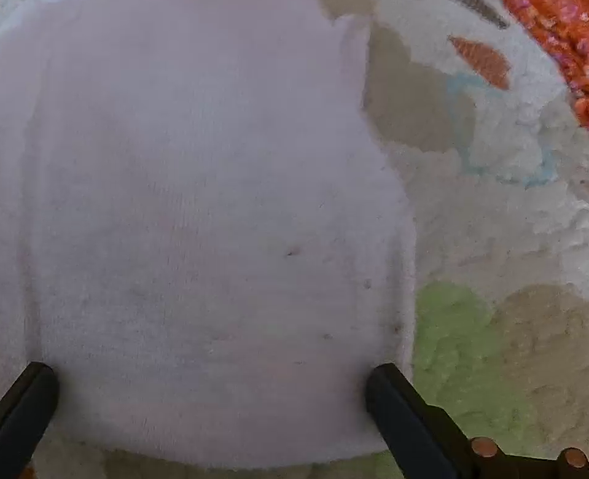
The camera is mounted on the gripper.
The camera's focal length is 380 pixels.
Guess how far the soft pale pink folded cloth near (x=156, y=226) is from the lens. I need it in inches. about 4.3 inches
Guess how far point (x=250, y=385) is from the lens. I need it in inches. about 4.0 inches
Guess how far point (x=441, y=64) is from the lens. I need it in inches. about 9.4 inches
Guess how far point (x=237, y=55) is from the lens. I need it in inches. about 5.9 inches
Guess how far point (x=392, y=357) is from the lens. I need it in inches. about 4.5 inches
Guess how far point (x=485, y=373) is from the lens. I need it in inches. about 5.5 inches
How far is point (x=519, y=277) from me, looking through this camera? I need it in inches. about 6.6 inches
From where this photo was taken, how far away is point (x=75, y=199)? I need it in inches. about 4.2 inches
